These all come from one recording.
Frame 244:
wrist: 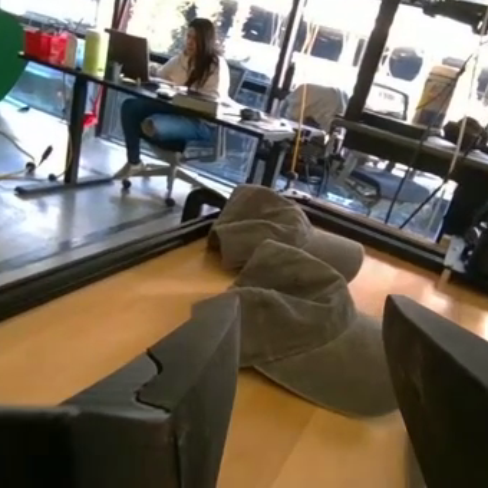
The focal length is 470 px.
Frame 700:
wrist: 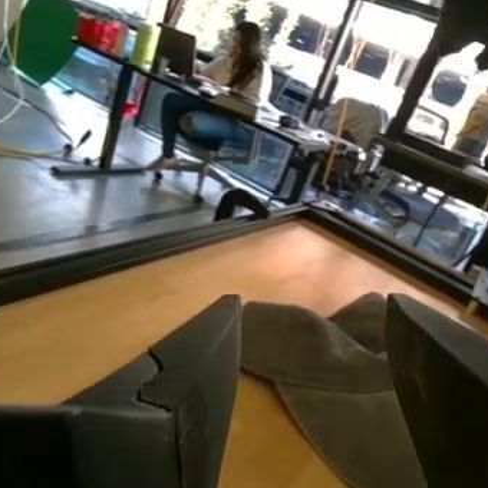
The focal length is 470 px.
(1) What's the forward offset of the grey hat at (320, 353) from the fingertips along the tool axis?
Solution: 9.1 in.
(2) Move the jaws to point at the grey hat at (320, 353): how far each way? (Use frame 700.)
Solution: Right by 1.6 in; down by 6.6 in.
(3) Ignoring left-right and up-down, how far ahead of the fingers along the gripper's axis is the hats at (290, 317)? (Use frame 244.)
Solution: 9.8 in.
